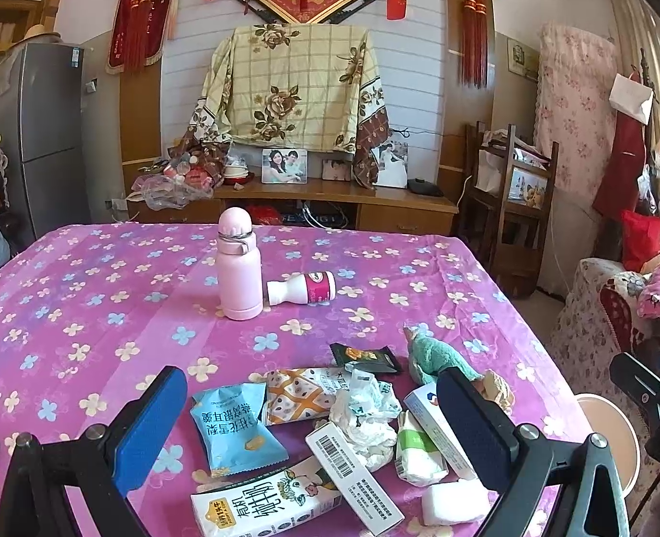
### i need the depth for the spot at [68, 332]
13.5 inches.

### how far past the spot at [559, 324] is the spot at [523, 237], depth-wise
Estimated 22.6 inches.

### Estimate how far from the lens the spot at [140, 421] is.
Maybe 2.6 inches.

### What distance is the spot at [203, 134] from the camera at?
Around 52.8 inches.

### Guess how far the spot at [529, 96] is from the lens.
It's roughly 55.3 inches from the lens.

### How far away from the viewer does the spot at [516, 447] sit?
The depth is 2.2 inches.

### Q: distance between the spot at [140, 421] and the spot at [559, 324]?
Somewhere around 50.0 inches.

